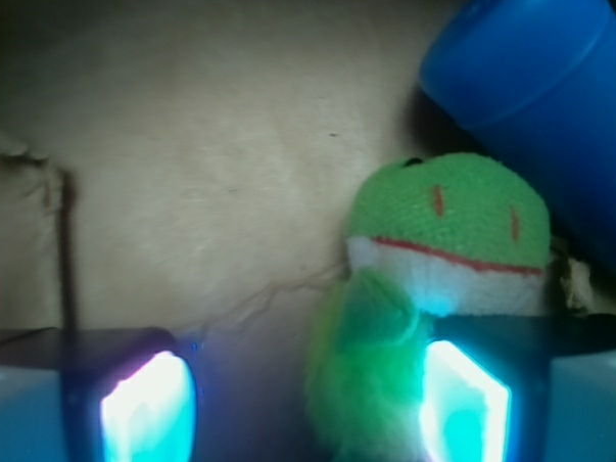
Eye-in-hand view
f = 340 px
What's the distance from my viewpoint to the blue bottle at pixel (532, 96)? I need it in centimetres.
I'd estimate 5.3 centimetres.
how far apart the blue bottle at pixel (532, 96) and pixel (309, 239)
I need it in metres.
0.047 metres
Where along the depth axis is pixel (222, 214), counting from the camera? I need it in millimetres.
That's 71 millimetres.
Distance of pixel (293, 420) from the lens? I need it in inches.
Roughly 2.7 inches.
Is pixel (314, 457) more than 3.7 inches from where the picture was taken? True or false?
False
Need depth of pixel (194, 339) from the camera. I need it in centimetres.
It's about 6.8 centimetres away.
